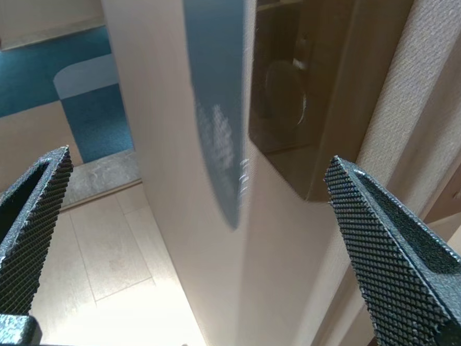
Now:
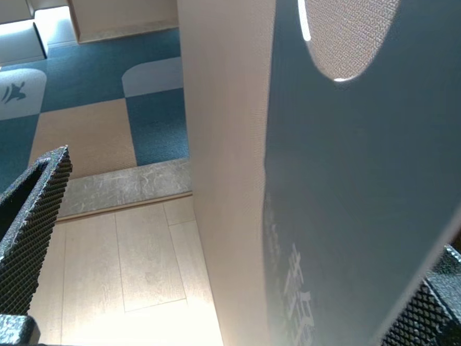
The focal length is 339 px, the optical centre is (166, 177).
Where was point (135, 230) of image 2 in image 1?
[92, 224]
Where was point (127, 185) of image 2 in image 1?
[77, 183]
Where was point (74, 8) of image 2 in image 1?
out of view
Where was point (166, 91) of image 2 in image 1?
[101, 88]
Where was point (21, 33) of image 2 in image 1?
out of view
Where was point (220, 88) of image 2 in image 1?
[155, 64]
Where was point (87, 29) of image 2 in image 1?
[8, 35]
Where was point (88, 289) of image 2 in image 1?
[55, 287]
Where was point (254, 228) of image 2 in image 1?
[202, 174]
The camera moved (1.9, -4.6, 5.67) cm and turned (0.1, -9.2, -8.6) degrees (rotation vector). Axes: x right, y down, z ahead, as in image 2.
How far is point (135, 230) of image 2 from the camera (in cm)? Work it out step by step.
In image 1: (92, 224)
Lens distortion: small
With the camera's turn undone = (92, 224) rotated by (-0.1, 9.2, 8.6) degrees = (141, 216)
Parallax in y = 216 - 230 = -14 px
Pixels from centre = 216 - 177 = 39 px
Depth = (focal length · move down - pixels from centre · move ahead) / parallax = (339 · (-4.6) - 39 · 5.67) / (-14) = (-1559.4 - 221.13) / (-14) = -1780.53 / (-14) = 127.2 cm
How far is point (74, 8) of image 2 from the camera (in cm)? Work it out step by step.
In image 1: out of view, so can't triangulate
Estimated depth ≈ 257.4 cm
